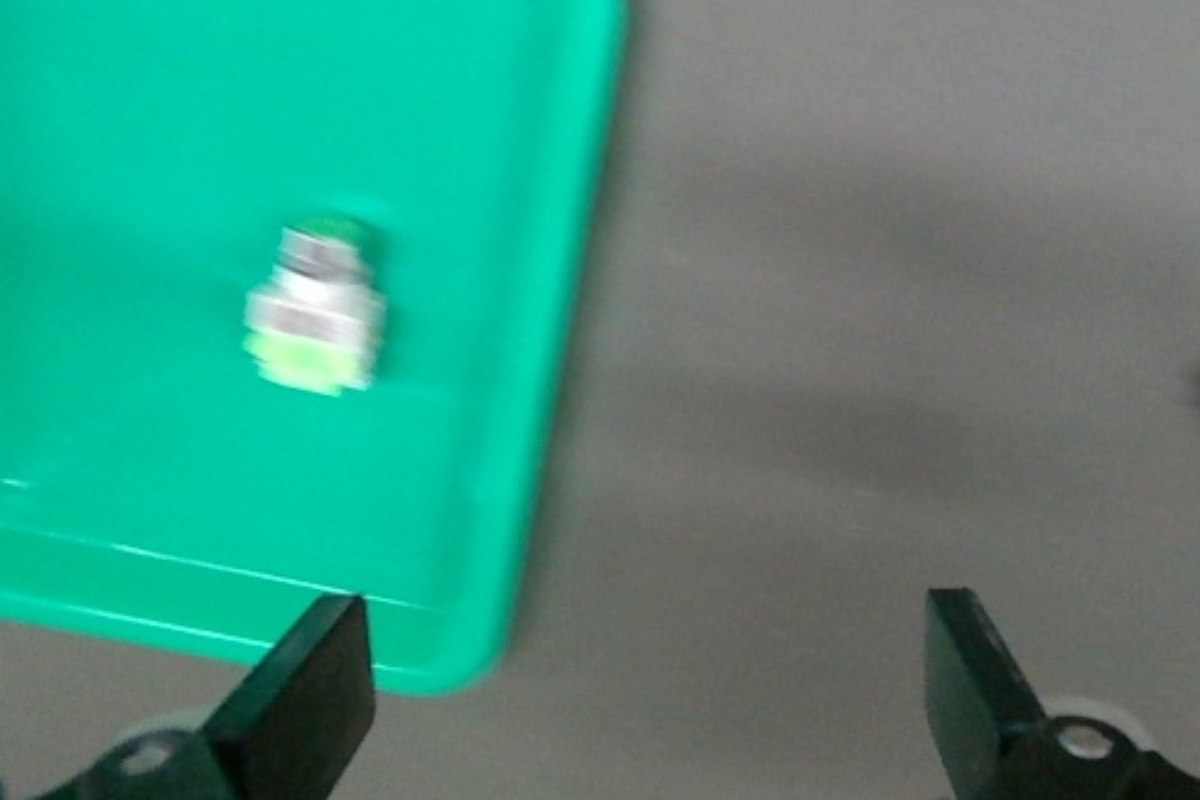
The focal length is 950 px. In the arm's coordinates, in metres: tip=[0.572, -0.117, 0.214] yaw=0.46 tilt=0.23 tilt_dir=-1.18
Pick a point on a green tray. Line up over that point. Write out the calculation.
Green tray: pixel (209, 28)
Where the gripper would land: (693, 279)
Error right in the image ≈ -0.172 m
Error up in the image ≈ 0.099 m
Image right, in the arm's axes = (cos(yaw), sin(yaw)) = (cos(0.46), sin(0.46)) = (0.896, 0.444)
Image up, in the arm's axes = (-sin(yaw), cos(yaw)) = (-0.444, 0.896)
Move = error right × image right + error up × image up = -0.172 × (0.896, 0.444) + 0.099 × (-0.444, 0.896) = (-0.198, 0.012) m
Goal = tip + move = (0.572, -0.117) + (-0.198, 0.012) = (0.374, -0.105) m
Length of the move = √((-0.198)² + 0.012²) = 0.198 m
Already lined up (within 0.02 m)? 0.198 ≥ 0.02, so no
